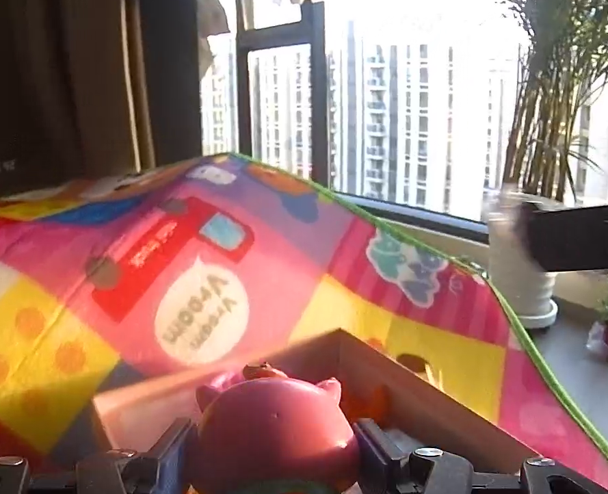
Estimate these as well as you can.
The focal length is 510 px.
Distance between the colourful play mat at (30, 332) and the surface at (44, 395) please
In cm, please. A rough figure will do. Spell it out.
five centimetres
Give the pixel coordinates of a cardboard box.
(413, 377)
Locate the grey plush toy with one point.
no grey plush toy visible
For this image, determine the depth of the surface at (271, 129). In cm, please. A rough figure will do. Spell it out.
three hundred twenty centimetres
